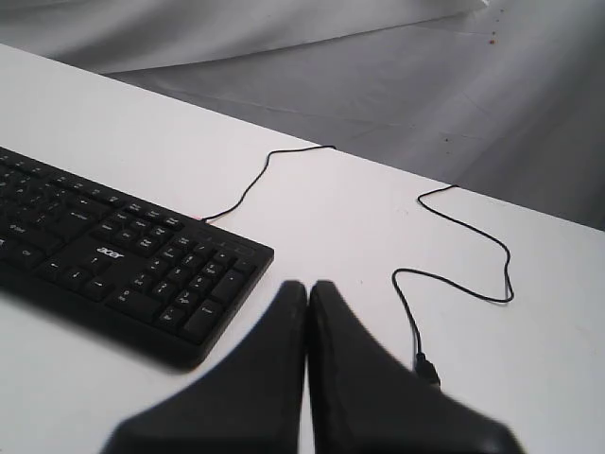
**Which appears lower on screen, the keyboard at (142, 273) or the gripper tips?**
the gripper tips

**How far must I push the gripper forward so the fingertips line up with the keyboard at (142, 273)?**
22.1cm

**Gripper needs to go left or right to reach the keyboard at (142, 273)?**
left

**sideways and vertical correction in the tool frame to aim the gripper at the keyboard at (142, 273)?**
left by 12.2cm; down by 10.0cm

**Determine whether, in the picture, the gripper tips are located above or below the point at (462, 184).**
below

